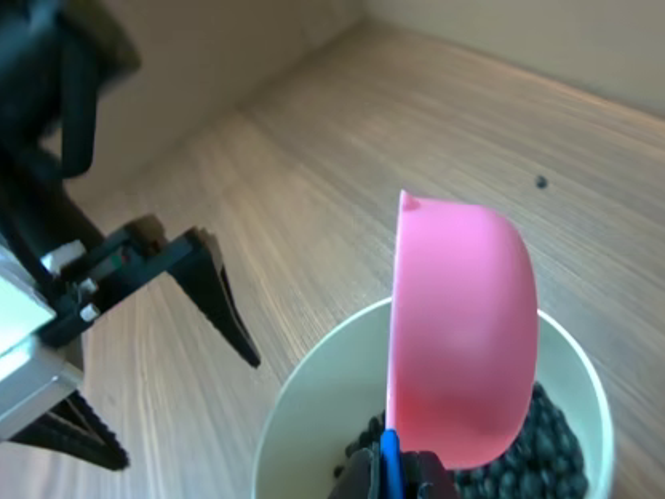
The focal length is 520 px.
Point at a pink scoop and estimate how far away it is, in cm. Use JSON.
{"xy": [464, 298], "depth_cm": 12.4}
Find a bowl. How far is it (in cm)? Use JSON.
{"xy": [333, 391], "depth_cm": 29.8}
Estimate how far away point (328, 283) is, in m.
0.479
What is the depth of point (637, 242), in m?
0.377
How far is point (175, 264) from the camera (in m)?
0.247
